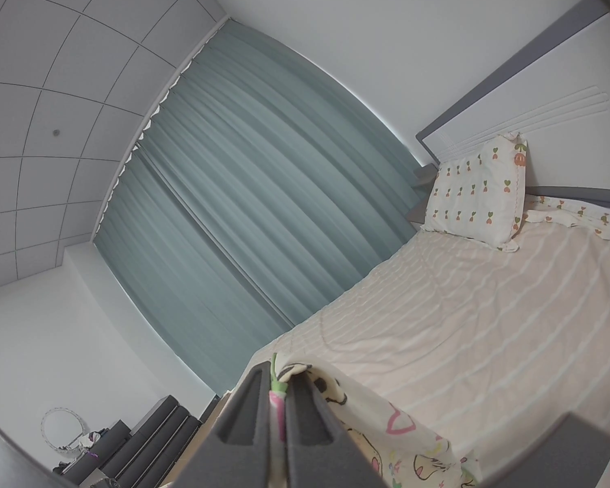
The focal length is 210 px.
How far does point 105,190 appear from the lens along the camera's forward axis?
1.815 meters

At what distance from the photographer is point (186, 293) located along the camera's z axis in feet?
6.524

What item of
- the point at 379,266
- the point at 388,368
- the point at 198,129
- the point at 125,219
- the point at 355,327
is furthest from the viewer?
the point at 125,219

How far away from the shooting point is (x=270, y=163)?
5.318 feet

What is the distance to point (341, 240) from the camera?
5.452 ft

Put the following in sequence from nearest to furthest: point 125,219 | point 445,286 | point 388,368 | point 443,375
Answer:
point 443,375, point 388,368, point 445,286, point 125,219

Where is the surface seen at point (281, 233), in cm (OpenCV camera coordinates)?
(-19.2, -8.9, 171.8)

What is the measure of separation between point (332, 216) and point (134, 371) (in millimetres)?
2976

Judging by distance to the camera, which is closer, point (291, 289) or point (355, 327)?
point (355, 327)

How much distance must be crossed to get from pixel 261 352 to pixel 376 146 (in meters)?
1.844

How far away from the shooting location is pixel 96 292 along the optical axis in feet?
5.825

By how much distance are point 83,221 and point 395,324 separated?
130.88 inches

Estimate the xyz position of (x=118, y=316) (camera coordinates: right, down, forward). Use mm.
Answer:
(-2255, 891, 1868)

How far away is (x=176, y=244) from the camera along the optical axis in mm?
1884

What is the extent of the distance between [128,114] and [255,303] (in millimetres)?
2282

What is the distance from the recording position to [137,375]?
6.051 feet

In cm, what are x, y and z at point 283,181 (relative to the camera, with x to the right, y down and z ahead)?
(-16.4, -49.9, 163.7)

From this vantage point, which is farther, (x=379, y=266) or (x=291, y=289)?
(x=291, y=289)

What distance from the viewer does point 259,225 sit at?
1.731 metres

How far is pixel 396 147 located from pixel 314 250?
3.347 ft

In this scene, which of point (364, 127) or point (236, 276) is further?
point (236, 276)

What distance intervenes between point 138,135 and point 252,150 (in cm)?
141.1

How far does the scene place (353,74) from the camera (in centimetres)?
117.7
